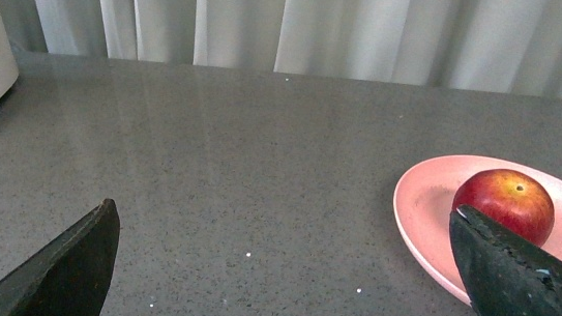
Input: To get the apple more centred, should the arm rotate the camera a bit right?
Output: yes
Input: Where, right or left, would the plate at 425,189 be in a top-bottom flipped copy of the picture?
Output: right
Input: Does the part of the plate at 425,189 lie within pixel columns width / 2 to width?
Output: yes
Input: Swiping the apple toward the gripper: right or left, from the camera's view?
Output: left
